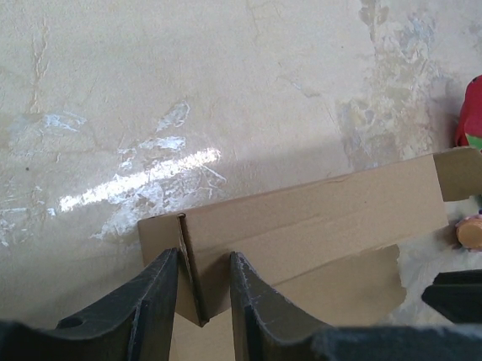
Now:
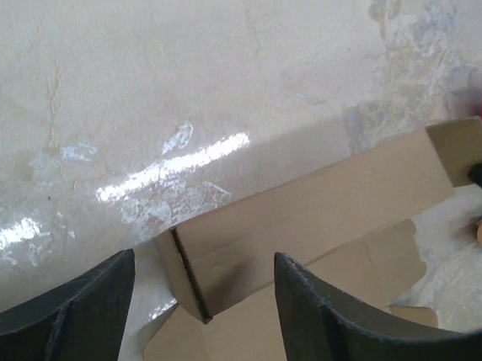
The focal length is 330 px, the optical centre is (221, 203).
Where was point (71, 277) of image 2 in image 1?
[48, 260]
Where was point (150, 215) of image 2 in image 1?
[140, 196]
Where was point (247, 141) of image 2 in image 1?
[244, 127]
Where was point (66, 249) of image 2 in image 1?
[43, 228]
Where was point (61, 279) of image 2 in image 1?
[36, 262]
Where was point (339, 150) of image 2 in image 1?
[332, 144]
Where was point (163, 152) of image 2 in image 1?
[157, 130]
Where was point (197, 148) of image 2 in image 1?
[193, 129]
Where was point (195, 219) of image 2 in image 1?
moved
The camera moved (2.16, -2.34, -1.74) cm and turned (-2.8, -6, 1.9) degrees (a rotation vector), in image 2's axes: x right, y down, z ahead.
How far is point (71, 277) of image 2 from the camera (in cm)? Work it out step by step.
Match in image 1: (48, 260)
Lens distortion: small
Corrected for the turn = (48, 260) rotated by (2.8, 6, -1.9) degrees = (93, 246)
Parallax in y = 246 - 277 = -31 px
Pixels from centre = 246 - 203 = 43 px
Depth = (focal length * move down - pixels from centre * move ahead) / parallax = (330 * (-2.34) - 43 * (-1.74)) / (-31) = (-772.2 - (-74.82)) / (-31) = -697.38 / (-31) = 22.5 cm
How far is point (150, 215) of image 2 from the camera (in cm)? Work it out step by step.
Match in image 1: (140, 196)
Lens distortion: small
Corrected for the turn = (140, 196) rotated by (2.8, 6, -1.9) degrees = (175, 182)
Parallax in y = 182 - 215 = -33 px
Pixels from centre = 182 - 203 = -21 px
Depth = (focal length * move down - pixels from centre * move ahead) / parallax = (330 * (-2.34) - (-21) * (-1.74)) / (-33) = (-772.2 - 36.54) / (-33) = -808.74 / (-33) = 24.5 cm
